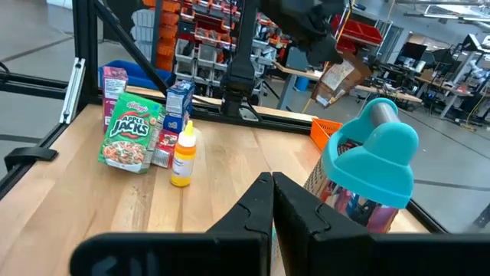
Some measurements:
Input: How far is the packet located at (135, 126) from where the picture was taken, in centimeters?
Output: 40.4 centimeters or so.
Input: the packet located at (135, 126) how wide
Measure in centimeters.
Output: 7.8 centimeters
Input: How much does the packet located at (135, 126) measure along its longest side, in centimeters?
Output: 11.9 centimeters end to end.
